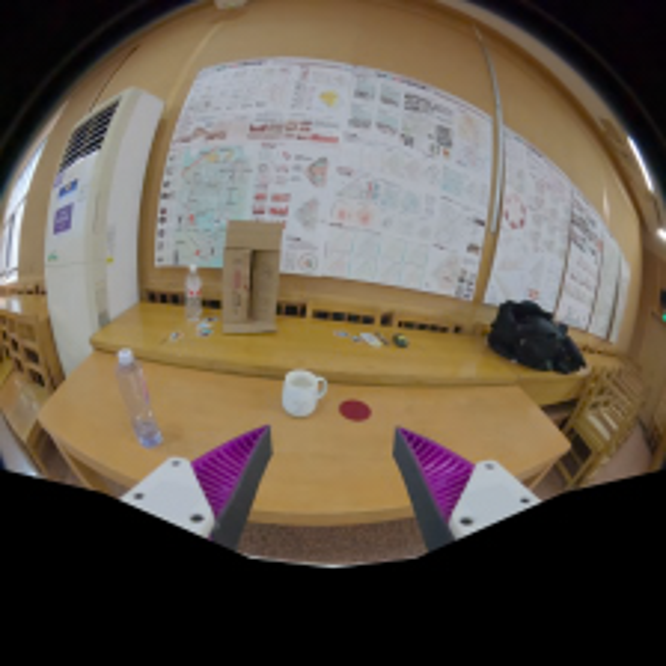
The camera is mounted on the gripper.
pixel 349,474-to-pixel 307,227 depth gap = 57.0 cm
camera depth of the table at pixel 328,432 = 61.0 cm
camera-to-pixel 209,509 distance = 6.6 cm
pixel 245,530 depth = 85.8 cm
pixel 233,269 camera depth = 90.3 cm
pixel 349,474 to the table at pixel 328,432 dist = 13.4 cm
